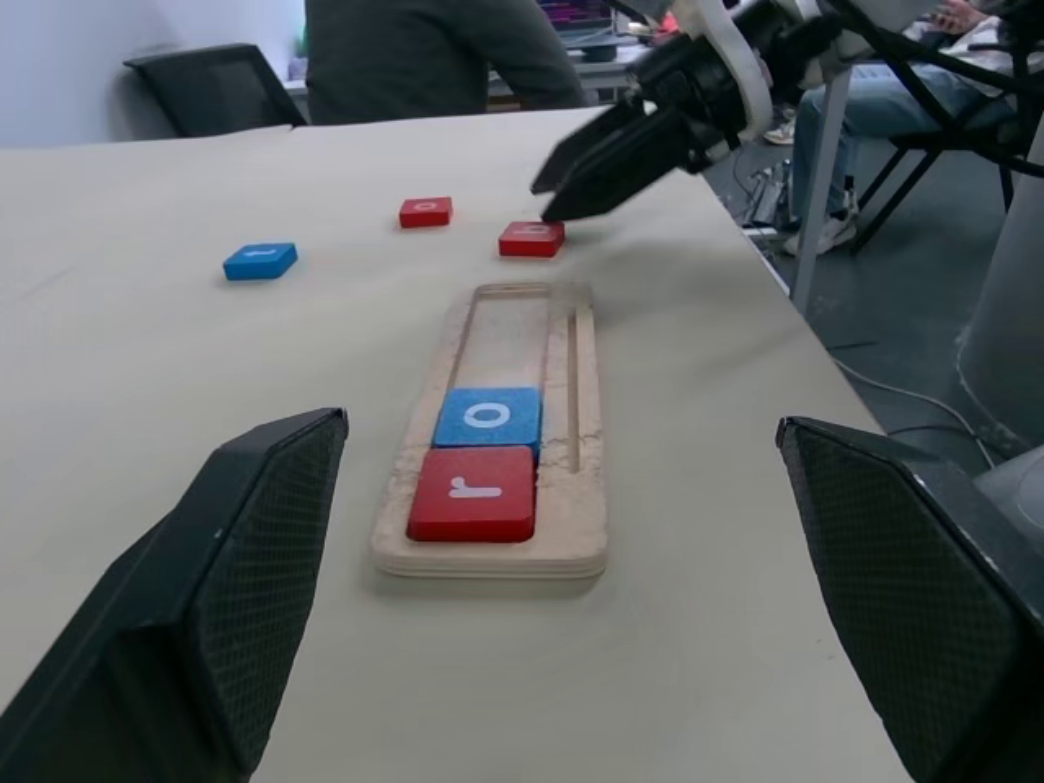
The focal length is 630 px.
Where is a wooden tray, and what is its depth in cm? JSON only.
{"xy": [519, 333], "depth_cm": 24.8}
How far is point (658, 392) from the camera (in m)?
0.22
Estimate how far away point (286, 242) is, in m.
0.38
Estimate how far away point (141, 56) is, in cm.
101.3
